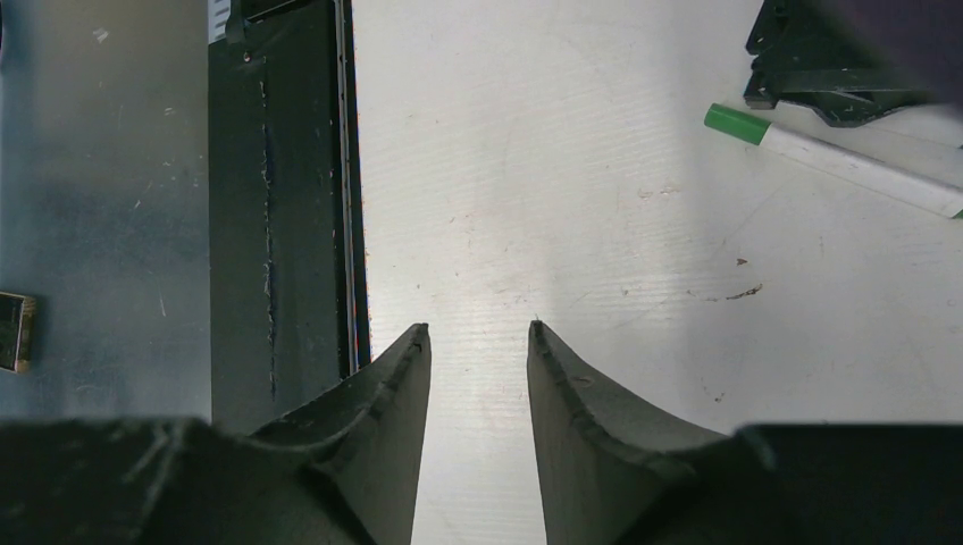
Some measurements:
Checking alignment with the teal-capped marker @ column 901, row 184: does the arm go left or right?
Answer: Right
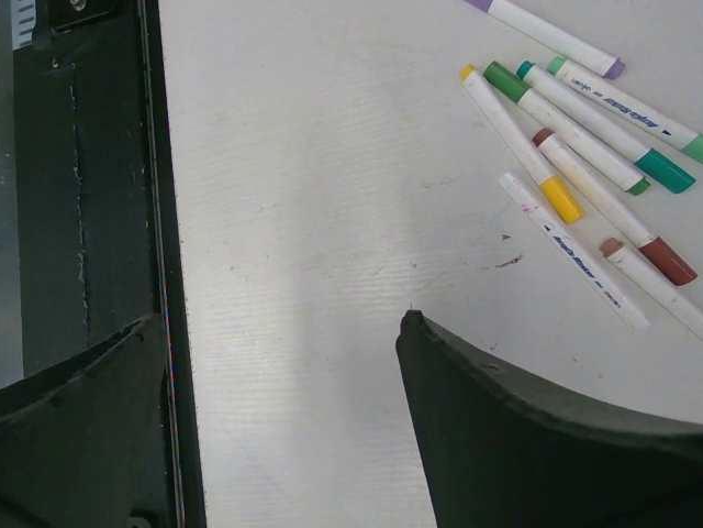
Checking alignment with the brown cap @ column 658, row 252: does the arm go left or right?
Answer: Right
